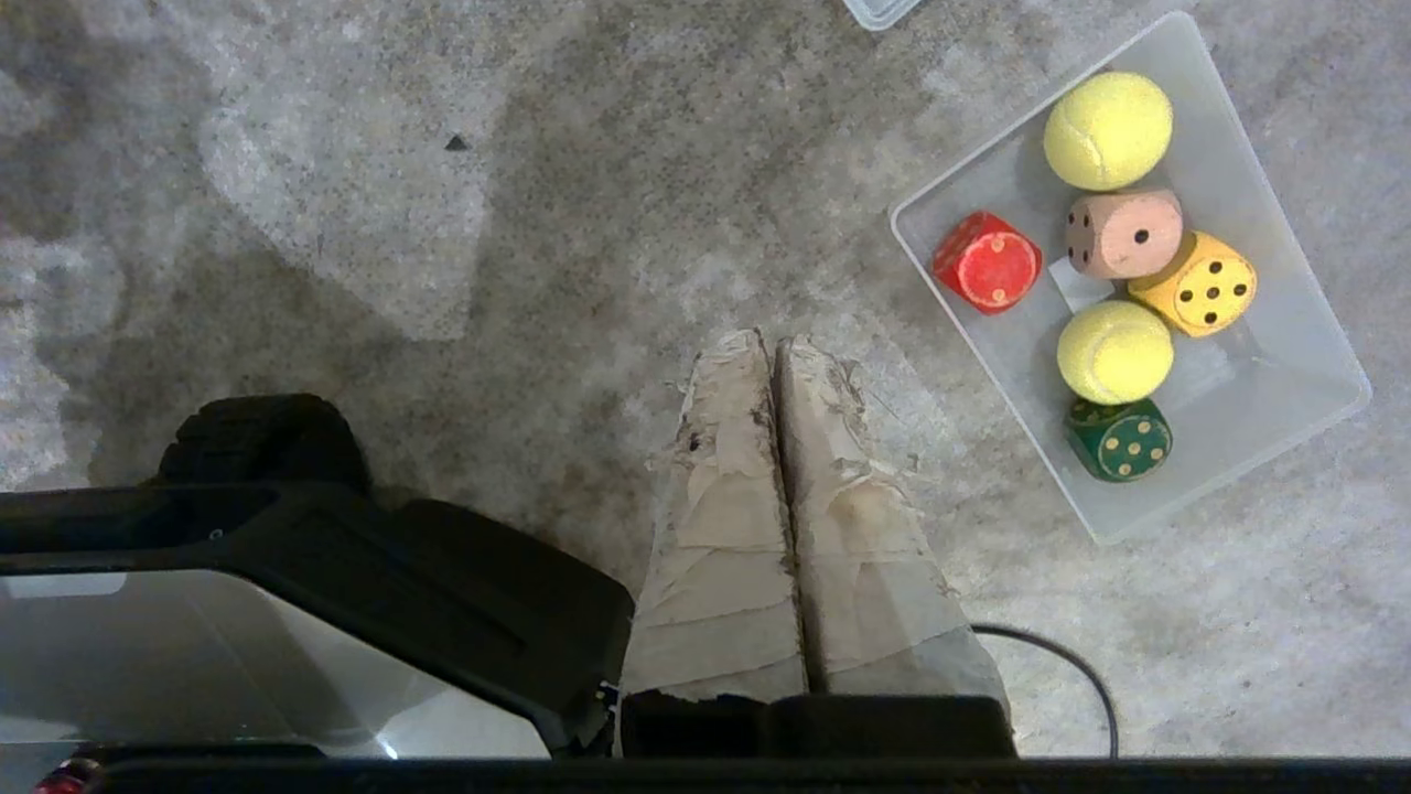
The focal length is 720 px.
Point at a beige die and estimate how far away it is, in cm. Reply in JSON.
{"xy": [1123, 233], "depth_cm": 41.1}
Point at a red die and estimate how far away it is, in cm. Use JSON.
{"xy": [987, 263], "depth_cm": 41.9}
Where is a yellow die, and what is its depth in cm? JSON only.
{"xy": [1205, 282], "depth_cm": 42.0}
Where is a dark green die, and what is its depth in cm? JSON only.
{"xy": [1119, 440], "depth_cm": 45.9}
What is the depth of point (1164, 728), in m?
0.60
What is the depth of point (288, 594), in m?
0.30
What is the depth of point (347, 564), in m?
0.33
